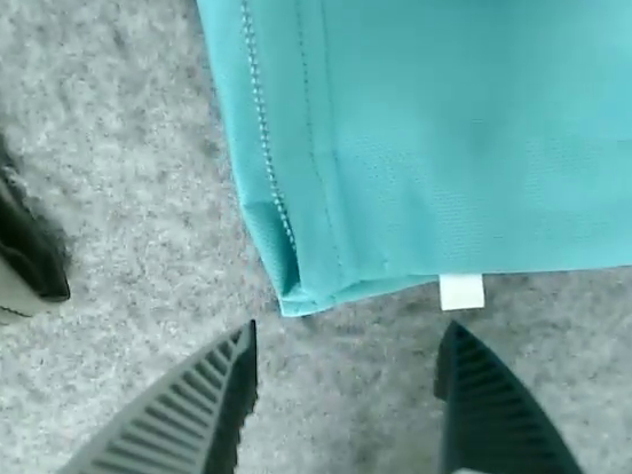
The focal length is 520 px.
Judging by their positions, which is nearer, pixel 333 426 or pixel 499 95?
pixel 499 95

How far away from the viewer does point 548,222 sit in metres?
0.15

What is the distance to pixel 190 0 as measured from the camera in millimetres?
125

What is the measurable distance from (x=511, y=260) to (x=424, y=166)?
0.127ft

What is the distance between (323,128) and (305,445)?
131mm

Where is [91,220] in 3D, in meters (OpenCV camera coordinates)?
(-0.068, -0.005, 0.155)

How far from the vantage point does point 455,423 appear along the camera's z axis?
3.60 inches

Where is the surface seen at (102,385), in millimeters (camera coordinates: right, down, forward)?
(-78, 54, 187)

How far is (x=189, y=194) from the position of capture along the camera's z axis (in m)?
0.15

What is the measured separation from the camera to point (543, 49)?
0.13m

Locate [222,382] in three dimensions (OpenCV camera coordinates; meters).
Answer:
(-0.019, 0.030, 0.105)

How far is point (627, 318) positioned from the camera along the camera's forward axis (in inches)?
7.35

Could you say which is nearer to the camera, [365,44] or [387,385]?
[365,44]

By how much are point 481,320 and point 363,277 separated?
0.179 ft

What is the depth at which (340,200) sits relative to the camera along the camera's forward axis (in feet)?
0.48

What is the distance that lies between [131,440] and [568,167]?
12.6 cm

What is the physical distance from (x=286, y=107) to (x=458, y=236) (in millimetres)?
60

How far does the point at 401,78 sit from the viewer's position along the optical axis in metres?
0.13

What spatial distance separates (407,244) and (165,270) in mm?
77

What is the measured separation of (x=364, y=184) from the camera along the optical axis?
14.3 centimetres
